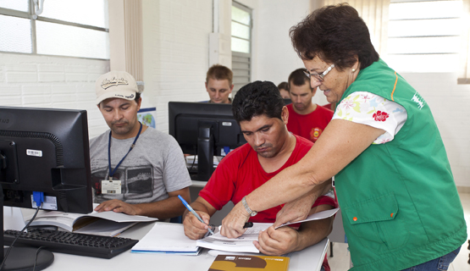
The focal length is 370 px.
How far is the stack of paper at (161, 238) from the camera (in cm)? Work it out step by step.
Opposite edges: (133, 246), (201, 249)
Real size ≈ 21.5 cm
Size in the image = √((201 − 133)² + (249 − 246)²) = 68 px
Depth = focal length × real size ÷ size in the image = 370 × 21.5 ÷ 68 = 117.0 cm
